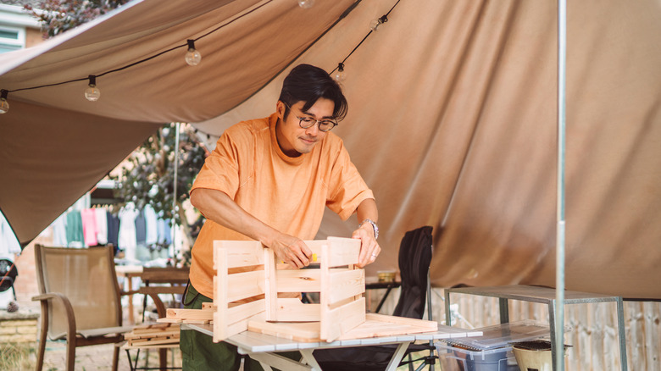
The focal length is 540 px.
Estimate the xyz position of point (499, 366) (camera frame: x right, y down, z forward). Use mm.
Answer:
(738, 789, 2373)

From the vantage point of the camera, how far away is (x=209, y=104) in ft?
12.3

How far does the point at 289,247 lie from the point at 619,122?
4.76 feet

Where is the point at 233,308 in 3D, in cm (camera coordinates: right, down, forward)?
(-24, 31, 135)

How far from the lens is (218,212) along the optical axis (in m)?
1.61

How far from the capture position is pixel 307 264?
1.41m

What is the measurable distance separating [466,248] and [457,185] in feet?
1.68

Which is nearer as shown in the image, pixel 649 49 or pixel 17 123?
pixel 649 49

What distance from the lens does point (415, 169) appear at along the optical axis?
3094 mm

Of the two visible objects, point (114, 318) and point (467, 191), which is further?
point (114, 318)

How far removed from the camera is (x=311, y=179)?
76.4 inches

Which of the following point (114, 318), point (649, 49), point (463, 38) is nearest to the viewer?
point (649, 49)

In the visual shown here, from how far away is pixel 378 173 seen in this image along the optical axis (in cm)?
330

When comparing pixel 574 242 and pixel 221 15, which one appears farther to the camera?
pixel 574 242

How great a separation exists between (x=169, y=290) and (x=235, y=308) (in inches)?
91.6

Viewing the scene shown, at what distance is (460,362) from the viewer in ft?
8.18

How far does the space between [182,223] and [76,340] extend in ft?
7.17

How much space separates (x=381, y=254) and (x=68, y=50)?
2656 mm

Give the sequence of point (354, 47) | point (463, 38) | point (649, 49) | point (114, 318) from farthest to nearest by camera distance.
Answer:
point (114, 318)
point (354, 47)
point (463, 38)
point (649, 49)

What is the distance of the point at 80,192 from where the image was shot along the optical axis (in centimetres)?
455

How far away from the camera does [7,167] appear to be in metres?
3.45

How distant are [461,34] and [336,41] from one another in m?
0.70

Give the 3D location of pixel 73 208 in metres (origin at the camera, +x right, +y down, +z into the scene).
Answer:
(-4.48, 0.41, 9.48)
